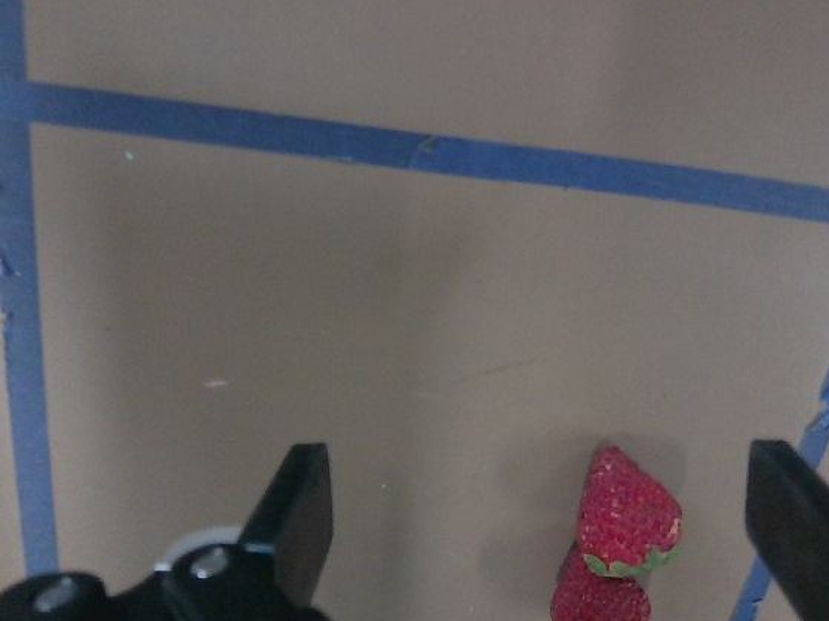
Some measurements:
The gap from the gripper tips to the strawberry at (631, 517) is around 5.9 cm.
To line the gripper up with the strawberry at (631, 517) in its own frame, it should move 3.0 cm right and 3.5 cm down.
